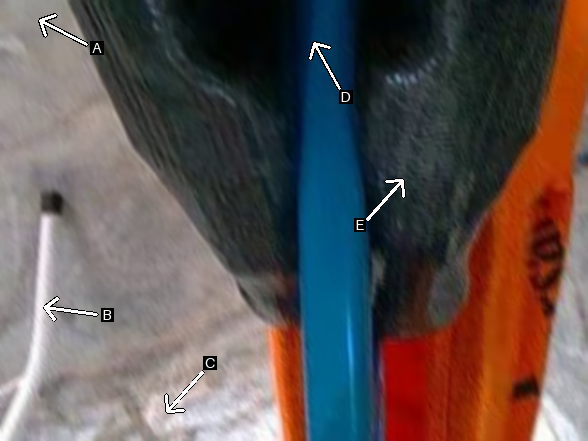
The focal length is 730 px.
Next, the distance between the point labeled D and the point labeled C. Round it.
40 inches
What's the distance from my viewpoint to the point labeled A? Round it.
38 inches
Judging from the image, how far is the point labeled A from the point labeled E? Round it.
38 inches
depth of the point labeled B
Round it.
37 inches
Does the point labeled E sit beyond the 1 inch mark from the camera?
yes
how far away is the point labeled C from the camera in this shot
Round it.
40 inches
